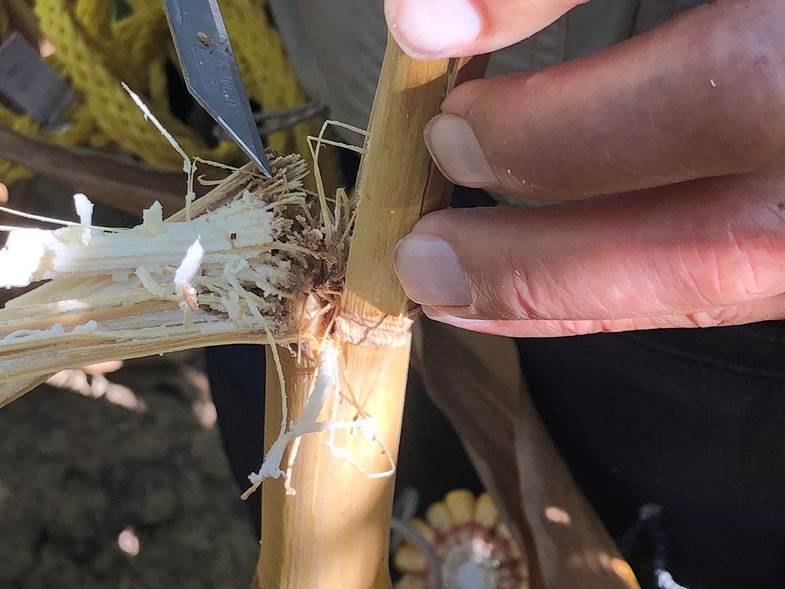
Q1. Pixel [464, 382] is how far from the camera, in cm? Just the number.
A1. 31.8

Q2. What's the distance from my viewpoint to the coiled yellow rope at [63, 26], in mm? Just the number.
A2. 334

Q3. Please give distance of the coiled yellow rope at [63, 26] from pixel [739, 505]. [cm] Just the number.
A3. 23.8

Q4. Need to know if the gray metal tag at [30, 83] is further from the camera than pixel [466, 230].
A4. yes

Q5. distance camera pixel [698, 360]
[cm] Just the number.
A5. 31.1

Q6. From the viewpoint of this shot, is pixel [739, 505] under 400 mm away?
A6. yes

